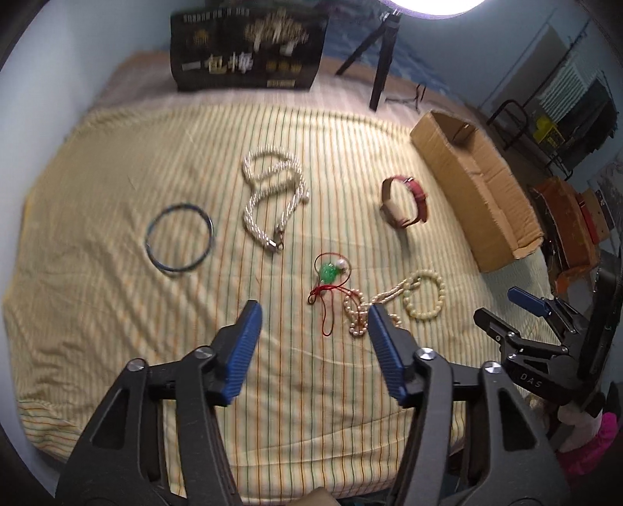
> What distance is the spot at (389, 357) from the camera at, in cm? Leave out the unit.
8.0
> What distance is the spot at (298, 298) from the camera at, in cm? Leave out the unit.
21.3
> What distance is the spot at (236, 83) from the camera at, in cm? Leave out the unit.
30.7
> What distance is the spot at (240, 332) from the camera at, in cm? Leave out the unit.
8.9
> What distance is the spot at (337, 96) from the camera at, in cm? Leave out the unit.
36.7
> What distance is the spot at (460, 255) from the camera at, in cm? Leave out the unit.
28.0
